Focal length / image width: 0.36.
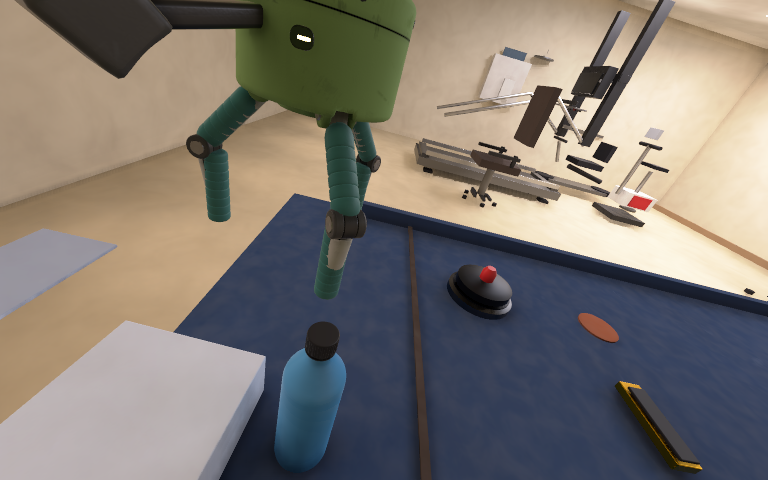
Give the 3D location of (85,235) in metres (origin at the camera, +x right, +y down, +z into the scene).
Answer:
(-1.686, -0.025, 1.656)

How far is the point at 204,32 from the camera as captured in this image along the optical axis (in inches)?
118.35

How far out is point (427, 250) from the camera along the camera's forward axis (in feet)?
3.046

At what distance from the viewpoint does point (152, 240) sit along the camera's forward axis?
175.5 centimetres

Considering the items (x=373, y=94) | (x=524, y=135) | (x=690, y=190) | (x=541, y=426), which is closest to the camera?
(x=373, y=94)

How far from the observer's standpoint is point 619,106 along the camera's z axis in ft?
20.291

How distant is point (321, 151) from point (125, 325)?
400.0 centimetres

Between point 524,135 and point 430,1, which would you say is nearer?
point 524,135

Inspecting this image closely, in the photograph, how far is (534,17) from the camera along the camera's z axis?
18.106ft

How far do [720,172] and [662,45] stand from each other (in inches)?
112.28

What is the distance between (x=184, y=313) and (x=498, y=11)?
692.3cm

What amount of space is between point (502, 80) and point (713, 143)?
15.851ft

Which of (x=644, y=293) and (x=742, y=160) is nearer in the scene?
(x=644, y=293)

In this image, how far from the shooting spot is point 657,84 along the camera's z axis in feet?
19.539

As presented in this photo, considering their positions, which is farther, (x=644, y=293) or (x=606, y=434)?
(x=644, y=293)

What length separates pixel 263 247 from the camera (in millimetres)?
737

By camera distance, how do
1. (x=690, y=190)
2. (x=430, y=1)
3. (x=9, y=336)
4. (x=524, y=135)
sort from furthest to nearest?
(x=690, y=190) → (x=430, y=1) → (x=524, y=135) → (x=9, y=336)

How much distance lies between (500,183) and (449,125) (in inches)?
104.49

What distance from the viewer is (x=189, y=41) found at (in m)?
2.829

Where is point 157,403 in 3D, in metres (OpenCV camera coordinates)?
(-0.251, 0.181, 0.325)

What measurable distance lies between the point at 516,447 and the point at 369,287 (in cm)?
40.5

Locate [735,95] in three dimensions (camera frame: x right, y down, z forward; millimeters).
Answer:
(7171, -2948, 5984)

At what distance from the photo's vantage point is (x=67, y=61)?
1841 mm
